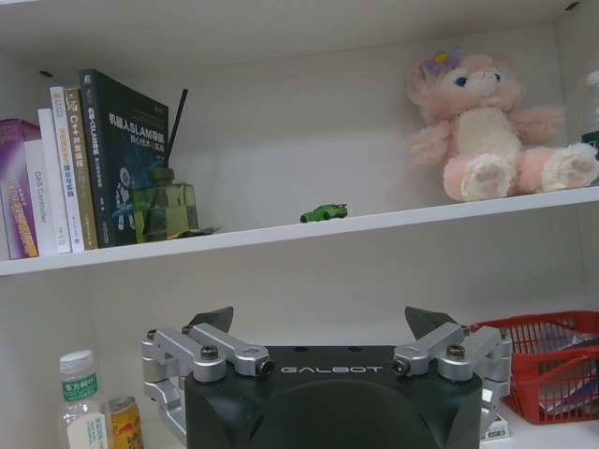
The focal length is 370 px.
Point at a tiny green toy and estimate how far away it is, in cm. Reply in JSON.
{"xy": [324, 212], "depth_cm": 55.7}
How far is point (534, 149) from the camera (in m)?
0.546
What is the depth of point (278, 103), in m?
0.706
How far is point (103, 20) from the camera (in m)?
0.523
